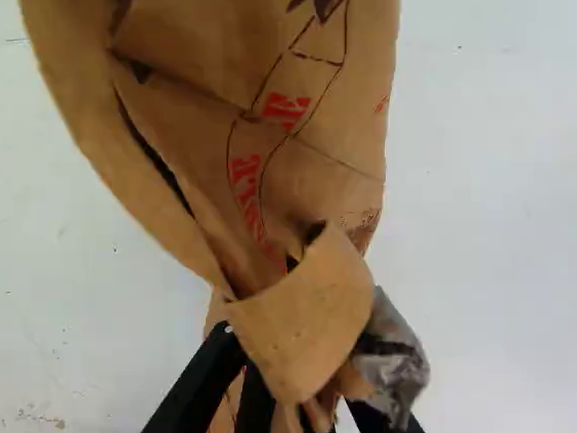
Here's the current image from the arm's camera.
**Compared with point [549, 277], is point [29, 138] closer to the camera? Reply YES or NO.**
YES.

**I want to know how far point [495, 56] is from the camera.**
That's 55.0 cm.

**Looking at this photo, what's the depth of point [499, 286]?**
Its depth is about 55.9 cm.

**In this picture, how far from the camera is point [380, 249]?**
Approximately 52.8 cm.

